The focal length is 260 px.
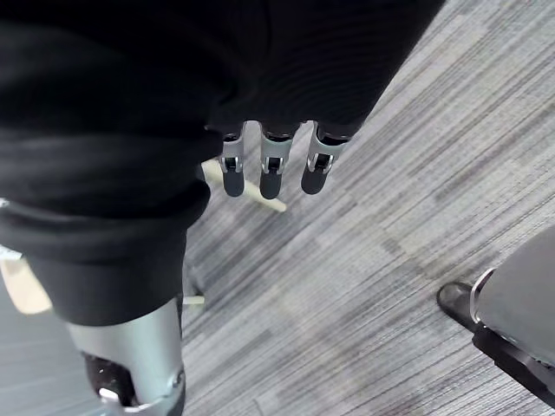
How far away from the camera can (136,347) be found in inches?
2.41

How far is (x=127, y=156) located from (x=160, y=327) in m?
0.044

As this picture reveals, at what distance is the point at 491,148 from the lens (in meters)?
0.509

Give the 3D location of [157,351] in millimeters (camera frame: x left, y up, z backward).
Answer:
(28, -33, -66)

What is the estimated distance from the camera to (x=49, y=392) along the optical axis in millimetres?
545

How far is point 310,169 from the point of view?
158 millimetres

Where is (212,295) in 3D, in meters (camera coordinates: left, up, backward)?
(0.166, -0.221, -0.752)

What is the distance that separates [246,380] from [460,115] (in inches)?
30.62

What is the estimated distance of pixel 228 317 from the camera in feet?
2.348

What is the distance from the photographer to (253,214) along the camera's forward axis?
0.733 metres

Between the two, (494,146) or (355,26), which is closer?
(355,26)

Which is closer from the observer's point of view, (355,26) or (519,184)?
(355,26)

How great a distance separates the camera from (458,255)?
0.505 meters

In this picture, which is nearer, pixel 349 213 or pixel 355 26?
pixel 355 26

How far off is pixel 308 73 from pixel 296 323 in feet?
2.103

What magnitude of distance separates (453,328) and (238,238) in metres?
0.521

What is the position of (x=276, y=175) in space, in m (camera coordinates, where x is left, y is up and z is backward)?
(-0.004, 0.027, -0.168)

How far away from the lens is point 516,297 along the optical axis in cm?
12.3

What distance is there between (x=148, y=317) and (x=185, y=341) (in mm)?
817

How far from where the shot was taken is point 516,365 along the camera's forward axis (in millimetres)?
139
